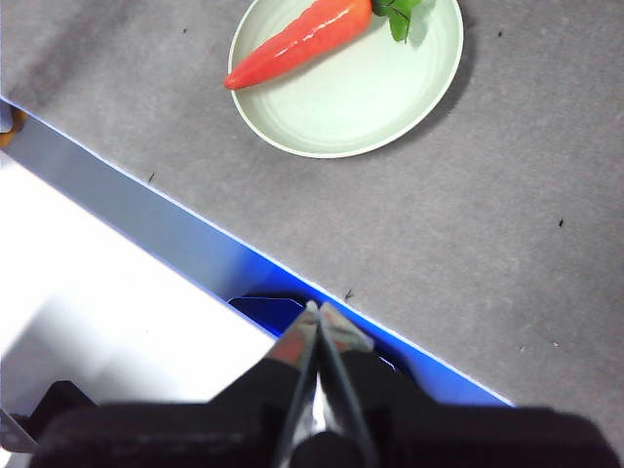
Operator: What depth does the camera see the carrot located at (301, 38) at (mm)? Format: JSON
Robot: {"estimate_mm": 371}
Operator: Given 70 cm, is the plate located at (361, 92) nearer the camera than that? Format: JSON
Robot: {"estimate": true}
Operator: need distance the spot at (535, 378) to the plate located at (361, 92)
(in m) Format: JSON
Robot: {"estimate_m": 0.259}
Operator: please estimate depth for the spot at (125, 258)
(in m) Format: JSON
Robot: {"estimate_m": 0.397}
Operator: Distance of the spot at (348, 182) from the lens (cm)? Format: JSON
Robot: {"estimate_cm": 36.4}
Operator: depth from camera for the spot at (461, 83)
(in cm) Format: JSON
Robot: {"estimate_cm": 36.0}
